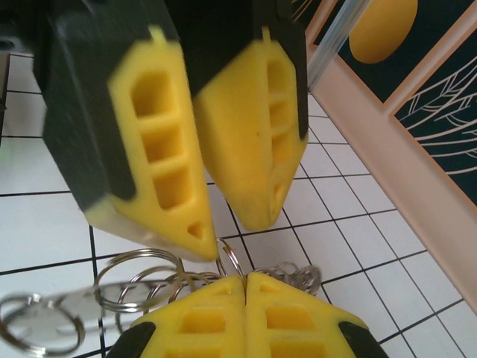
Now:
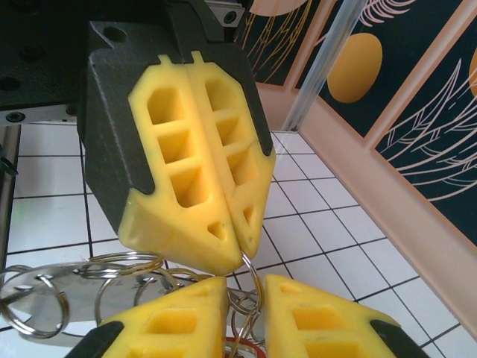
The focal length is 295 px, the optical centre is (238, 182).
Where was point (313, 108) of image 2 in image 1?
[330, 67]
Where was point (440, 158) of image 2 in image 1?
[466, 129]
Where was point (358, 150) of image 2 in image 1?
[376, 116]
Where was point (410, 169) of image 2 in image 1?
[431, 139]
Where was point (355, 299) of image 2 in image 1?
[362, 268]
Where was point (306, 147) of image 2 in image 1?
[319, 109]
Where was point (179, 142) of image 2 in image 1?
moved
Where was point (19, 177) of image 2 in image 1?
[7, 113]
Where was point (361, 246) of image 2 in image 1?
[370, 216]
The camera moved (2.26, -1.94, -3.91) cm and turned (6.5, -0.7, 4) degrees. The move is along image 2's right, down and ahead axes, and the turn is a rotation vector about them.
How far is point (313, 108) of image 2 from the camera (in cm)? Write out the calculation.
Same point in image 1: (330, 67)
Lens distortion: small
Corrected for the turn = (330, 67) rotated by (-6.5, 0.7, -4) degrees = (324, 98)
Disparity in x = 324 - 313 = 11 px
Pixels from centre = 324 - 238 = 86 px
Depth = (focal length · move right - pixels from centre · move ahead) / disparity = (295 · 2.26 - 86 · (-3.91)) / 11 = (666.7 - (-336.26)) / 11 = 1002.96 / 11 = 91.2 cm
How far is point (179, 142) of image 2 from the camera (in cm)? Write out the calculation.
Same point in image 1: it moved, so can't triangulate
Depth by eye ≈ 8.5 cm
